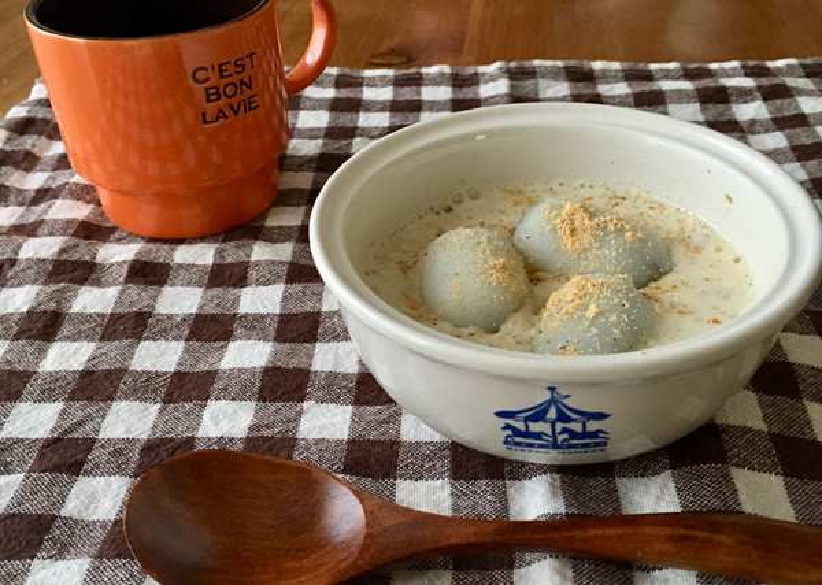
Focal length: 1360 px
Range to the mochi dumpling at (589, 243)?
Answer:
About 36.4 cm
